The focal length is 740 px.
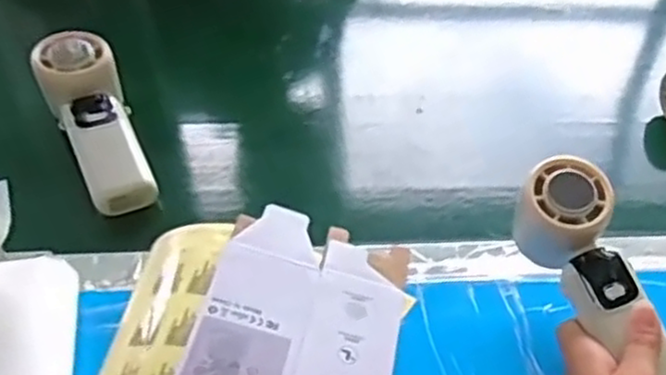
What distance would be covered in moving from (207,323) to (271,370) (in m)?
0.046

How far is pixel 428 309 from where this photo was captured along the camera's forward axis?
479mm

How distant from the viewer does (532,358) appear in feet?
1.461

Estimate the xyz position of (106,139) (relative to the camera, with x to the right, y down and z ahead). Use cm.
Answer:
(-16.4, -3.5, 60.8)

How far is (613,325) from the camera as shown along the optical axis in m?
0.397

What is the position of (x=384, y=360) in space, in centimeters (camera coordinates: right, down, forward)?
(3.3, 10.7, 44.9)

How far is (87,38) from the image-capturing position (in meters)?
0.655

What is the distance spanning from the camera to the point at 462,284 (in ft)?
1.611

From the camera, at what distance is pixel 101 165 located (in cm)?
59.3

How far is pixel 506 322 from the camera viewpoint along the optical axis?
468 mm

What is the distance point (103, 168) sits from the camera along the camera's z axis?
1.942ft

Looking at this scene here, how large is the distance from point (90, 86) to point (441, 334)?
35.3 centimetres

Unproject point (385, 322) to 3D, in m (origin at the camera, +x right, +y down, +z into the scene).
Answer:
(0.035, 0.087, 0.466)

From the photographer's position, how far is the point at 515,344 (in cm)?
45.5
